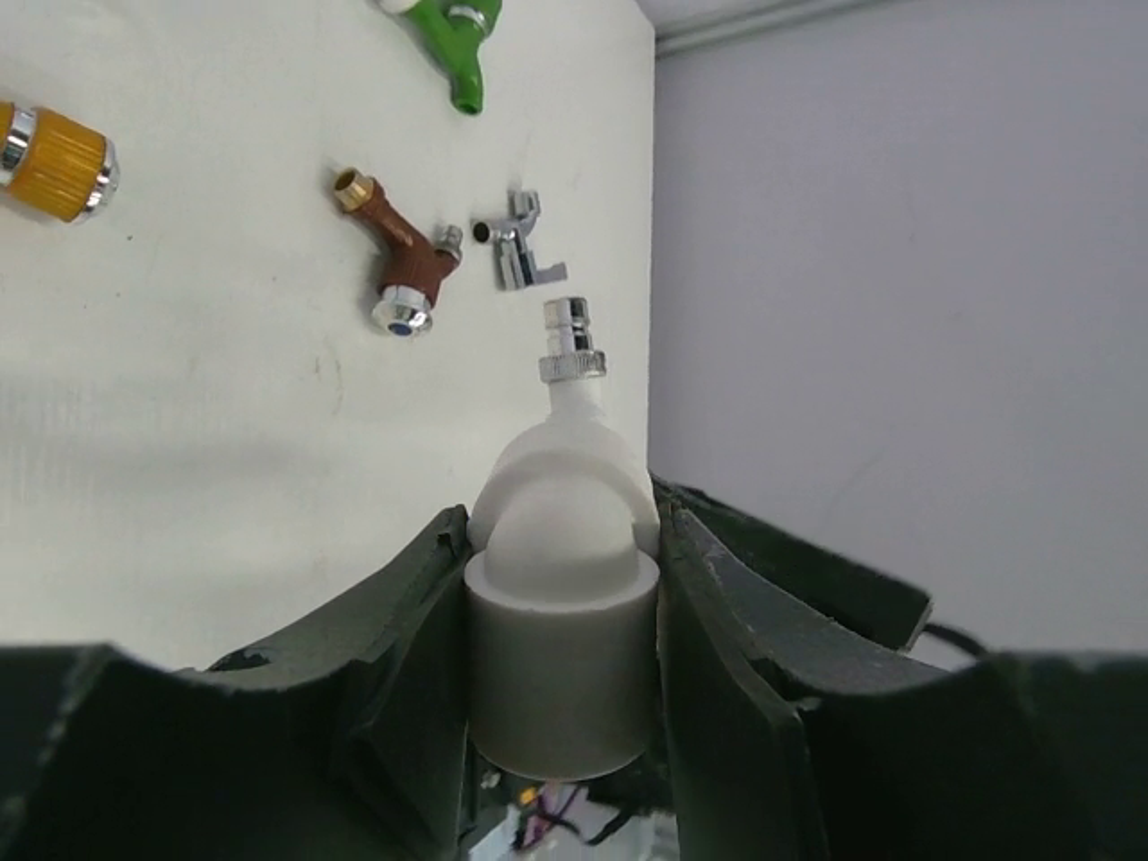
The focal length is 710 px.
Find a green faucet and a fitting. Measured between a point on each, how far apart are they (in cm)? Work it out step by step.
Green faucet: pixel (456, 31), depth ≈ 48.5 cm
Fitting: pixel (58, 165), depth ≈ 26.0 cm
Difference across the image ≈ 21.2 cm
Depth difference = 48.5 − 26.0 = 22.5 cm
Straight-line distance = √(difference across the image² + depth difference²) = √(21.2² + 22.5²) = 30.9 cm
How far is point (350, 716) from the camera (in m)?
0.057
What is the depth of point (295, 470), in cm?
40.3
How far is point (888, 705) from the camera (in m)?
0.043
